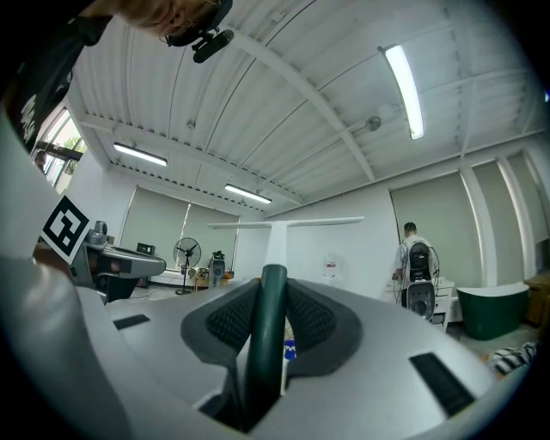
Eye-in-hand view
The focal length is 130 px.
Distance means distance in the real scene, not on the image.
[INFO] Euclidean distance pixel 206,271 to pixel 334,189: 3.94 m
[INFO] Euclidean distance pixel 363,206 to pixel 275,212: 2.73 m
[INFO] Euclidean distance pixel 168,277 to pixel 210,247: 1.47 m
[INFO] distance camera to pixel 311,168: 2.31 m
